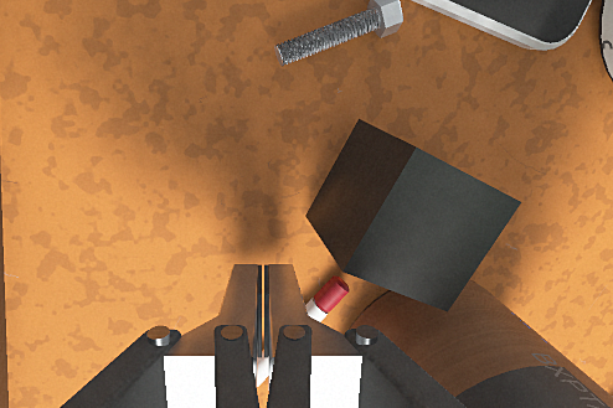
Q1. In which lateral direction, left or right, does the cube at (406, 217) sit relative to the gripper?
A1. right

Q2. Determine the lateral and vertical displacement of the end effector required to align it with the bolt at (365, 21) in the end effector's frame.
A2. right 27 millimeters, up 75 millimeters

Q3. Fingertips to the point at (320, 287): how far?
A3. around 28 millimeters

Q4. Determine if the end effector, advanced 20 millimeters along its pointing direction, would still be short of the bolt at (365, 21). Answer yes or no.
A4. no

Q5. Figure out if the end effector must move up or down in its own image frame to point at the cube at (406, 217).
A5. up

